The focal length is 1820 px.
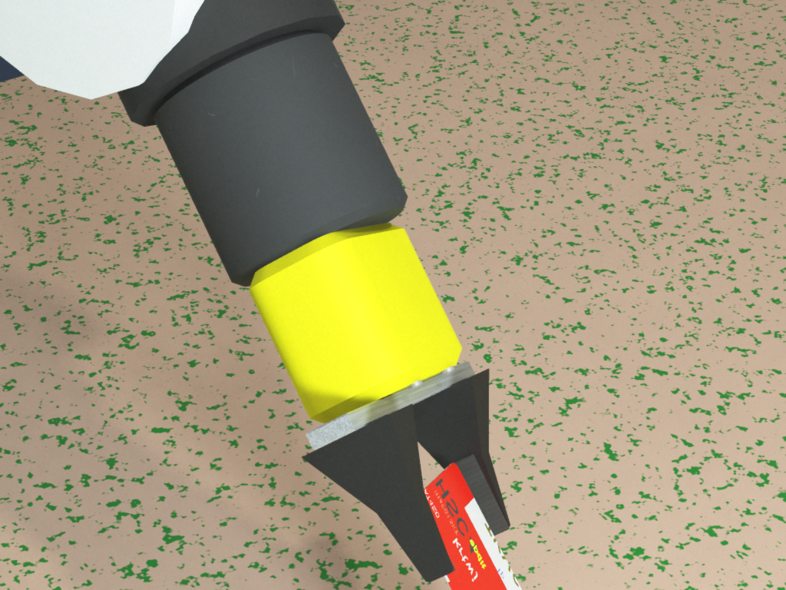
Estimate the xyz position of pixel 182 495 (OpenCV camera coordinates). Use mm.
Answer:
(-95, 90, 818)

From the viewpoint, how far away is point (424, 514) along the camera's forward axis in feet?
1.910

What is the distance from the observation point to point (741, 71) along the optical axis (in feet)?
3.871

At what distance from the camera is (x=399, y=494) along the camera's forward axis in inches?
22.90

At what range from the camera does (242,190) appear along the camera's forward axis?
598mm

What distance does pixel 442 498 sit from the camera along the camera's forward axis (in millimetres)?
618

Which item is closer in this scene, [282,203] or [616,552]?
[282,203]

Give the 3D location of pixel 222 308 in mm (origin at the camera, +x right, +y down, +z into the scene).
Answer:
(-89, 7, 947)

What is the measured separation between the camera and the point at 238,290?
961mm

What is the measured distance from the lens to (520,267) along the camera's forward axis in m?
0.979

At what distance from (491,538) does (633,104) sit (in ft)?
1.817

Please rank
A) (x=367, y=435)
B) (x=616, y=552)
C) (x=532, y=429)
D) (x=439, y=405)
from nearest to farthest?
(x=367, y=435)
(x=439, y=405)
(x=616, y=552)
(x=532, y=429)

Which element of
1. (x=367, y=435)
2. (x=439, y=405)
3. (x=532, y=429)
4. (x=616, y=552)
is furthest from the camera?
(x=532, y=429)

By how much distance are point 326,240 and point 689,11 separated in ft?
2.392

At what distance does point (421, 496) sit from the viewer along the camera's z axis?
0.585 m

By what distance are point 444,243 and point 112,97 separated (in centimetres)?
27.5

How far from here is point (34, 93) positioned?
3.807 ft

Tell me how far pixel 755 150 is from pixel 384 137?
0.731ft

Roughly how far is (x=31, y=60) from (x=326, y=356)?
147 millimetres

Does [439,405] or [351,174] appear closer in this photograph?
[351,174]

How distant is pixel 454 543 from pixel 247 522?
0.690 ft

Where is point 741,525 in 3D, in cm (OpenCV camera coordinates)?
(15.3, 10.1, 79.7)
